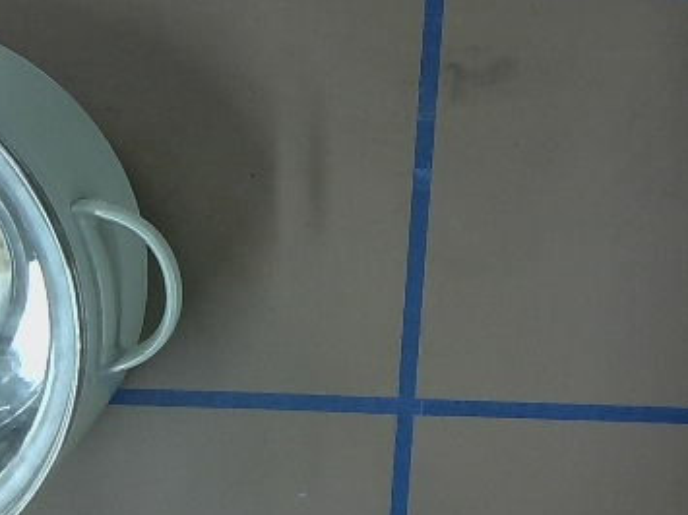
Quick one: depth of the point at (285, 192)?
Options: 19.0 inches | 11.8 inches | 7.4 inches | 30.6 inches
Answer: 19.0 inches
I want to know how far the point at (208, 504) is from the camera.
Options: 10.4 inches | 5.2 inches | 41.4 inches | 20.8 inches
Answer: 20.8 inches
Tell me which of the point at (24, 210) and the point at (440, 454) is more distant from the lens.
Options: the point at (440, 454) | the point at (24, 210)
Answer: the point at (440, 454)
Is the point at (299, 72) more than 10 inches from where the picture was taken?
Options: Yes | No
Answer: Yes
